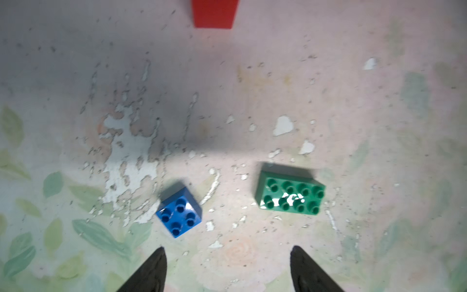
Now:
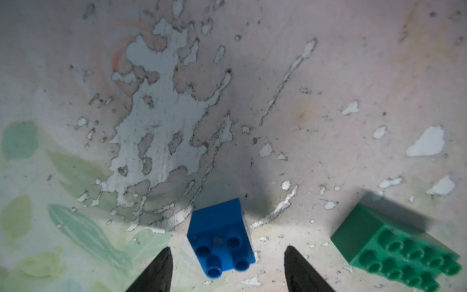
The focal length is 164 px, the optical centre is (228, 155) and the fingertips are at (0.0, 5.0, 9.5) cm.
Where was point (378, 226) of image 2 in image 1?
[267, 179]
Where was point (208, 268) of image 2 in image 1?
[172, 229]
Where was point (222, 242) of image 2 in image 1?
[175, 210]
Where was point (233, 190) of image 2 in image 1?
[181, 182]
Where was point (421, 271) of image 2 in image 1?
[305, 200]
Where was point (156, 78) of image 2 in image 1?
[121, 132]
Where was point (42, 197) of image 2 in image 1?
[68, 216]
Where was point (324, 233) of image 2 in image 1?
[249, 196]
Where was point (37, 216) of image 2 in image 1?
[66, 230]
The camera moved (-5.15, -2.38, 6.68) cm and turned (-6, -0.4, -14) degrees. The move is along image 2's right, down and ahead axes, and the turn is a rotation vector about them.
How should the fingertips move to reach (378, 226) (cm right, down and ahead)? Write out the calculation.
Same point in image 1: (267, 179)
Lens distortion: small
Corrected for the turn = (267, 179) rotated by (6, 0.4, 14) degrees = (263, 171)
Shift in x = 263 - 378 = -115 px
Pixels from centre = 263 - 228 = 35 px
Depth = (focal length × move right - pixels from centre × move ahead) / shift = (164 × (-5.15) - 35 × 6.68) / (-115) = (-844.6 - 233.8) / (-115) = -1078.4 / (-115) = 9.4 cm
Right of the camera ≈ 8.6 cm
Down from the camera ≈ 3.8 cm
From the fingertips = (right, down, depth) - fingertips = (8.6, 3.8, 9.4) - (0.0, 5.0, 9.5) = (8.6, -1.2, -0.1) cm
Between the fingers? no
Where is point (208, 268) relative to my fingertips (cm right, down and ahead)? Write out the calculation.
Same point in image 1: (172, 229)
Lens distortion: small
Corrected for the turn = (172, 229) rotated by (6, 0.4, 14) degrees = (162, 194)
Shift in y = 194 - 268 = -74 px
Pixels from centre = 194 - 155 = 39 px
Depth = (focal length × move down - pixels from centre × move ahead) / shift = (164 × (-2.38) - 39 × 6.68) / (-74) = (-390.32 - 260.52) / (-74) = -650.84 / (-74) = 8.8 cm
Right of the camera ≈ -1.1 cm
Down from the camera ≈ 5.6 cm
From the fingertips = (right, down, depth) - fingertips = (-1.1, 5.6, 8.8) - (0.0, 5.0, 9.5) = (-1.1, 0.6, -0.7) cm
Between the fingers? yes
